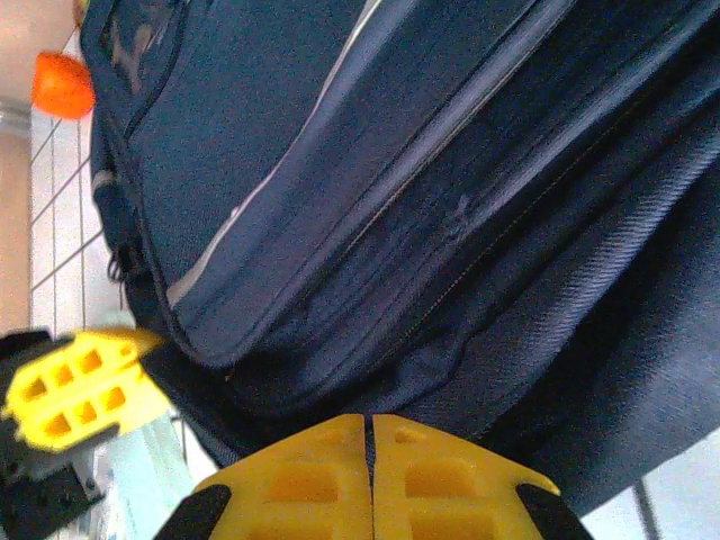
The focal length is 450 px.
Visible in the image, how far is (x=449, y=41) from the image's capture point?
127 millimetres

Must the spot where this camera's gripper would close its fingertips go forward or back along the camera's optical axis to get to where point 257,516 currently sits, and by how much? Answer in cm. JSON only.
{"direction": "back", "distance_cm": 3.6}

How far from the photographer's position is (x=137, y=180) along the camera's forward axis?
0.803 feet

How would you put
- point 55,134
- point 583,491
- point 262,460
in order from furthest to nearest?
point 55,134 → point 583,491 → point 262,460

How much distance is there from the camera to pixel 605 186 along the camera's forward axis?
0.381 feet

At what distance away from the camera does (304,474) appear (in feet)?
0.232

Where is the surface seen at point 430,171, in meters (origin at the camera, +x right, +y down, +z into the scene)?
(0.022, -0.032, 0.138)

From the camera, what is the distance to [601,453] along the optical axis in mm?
110

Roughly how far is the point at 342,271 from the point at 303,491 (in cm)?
8.8

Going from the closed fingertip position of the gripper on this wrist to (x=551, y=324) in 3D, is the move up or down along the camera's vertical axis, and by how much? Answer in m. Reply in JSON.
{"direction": "up", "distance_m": 0.022}

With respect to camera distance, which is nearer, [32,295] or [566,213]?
[566,213]

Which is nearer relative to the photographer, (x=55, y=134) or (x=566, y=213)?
(x=566, y=213)

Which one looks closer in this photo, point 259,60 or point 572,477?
point 572,477

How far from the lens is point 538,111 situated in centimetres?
12.4

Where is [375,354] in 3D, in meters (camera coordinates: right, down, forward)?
(0.005, 0.026, 0.142)

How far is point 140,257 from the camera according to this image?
0.239 metres

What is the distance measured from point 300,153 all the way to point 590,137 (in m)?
0.089

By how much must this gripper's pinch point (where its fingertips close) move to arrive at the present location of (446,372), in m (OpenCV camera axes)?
(0.023, -0.006, 0.036)

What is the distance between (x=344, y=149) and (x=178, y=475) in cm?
28.4

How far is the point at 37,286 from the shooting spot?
611mm

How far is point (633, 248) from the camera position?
0.109 meters

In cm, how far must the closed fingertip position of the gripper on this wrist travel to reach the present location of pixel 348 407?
5.7

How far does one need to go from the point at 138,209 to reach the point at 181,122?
56mm

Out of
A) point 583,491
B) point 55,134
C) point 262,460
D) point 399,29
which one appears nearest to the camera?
point 262,460

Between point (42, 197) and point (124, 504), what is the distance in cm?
48.7

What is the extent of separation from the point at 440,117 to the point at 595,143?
43 millimetres

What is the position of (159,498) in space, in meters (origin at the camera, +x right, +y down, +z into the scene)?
(-0.140, 0.156, 0.306)
